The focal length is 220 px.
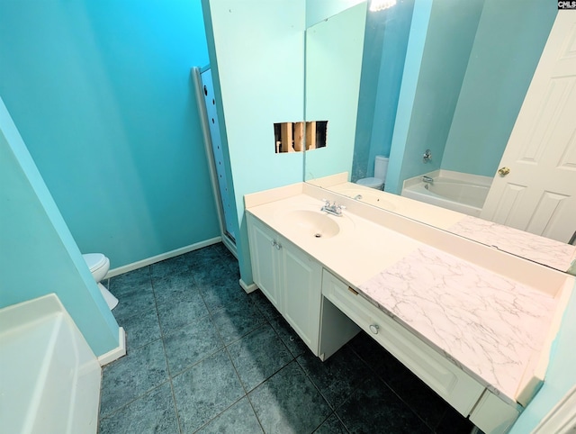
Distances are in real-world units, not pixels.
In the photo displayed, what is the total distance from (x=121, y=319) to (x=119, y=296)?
0.92 feet

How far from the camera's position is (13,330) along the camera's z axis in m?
1.01

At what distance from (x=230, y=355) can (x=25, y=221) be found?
121cm

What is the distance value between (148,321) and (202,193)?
123 cm

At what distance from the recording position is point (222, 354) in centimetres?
135

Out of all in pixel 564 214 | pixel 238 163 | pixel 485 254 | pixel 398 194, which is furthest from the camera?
pixel 238 163

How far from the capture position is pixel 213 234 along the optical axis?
98.9 inches

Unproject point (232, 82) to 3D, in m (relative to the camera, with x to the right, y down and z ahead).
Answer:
(-0.30, -0.74, 1.19)

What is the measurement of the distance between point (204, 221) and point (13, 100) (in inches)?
60.0

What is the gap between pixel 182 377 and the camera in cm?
124

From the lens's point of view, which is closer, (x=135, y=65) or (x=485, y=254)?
(x=485, y=254)

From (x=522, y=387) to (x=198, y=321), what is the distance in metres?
1.64

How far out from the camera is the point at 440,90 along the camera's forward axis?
906mm

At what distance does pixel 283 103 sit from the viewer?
1.41 meters

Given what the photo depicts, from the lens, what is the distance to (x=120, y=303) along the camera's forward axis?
174 cm

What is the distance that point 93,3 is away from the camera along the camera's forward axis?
1430 millimetres

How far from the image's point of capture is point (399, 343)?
74 centimetres

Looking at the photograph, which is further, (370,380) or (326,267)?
(370,380)

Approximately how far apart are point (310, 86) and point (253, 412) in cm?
191

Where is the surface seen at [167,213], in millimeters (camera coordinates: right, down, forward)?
(-1186, -31, 2152)

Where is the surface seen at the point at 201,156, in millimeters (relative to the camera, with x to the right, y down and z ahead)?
(-850, -595, 2135)

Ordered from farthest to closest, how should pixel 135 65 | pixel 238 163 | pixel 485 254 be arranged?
1. pixel 135 65
2. pixel 238 163
3. pixel 485 254

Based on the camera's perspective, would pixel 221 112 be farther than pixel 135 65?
No
